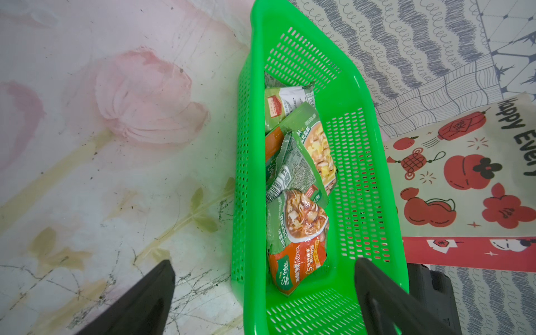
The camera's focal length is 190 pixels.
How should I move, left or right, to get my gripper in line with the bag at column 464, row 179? right
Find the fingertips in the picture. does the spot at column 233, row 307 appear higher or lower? lower
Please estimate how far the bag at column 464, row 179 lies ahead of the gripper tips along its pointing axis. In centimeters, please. 16.7
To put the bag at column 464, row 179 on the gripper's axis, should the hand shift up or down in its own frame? down
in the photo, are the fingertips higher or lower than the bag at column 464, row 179 lower
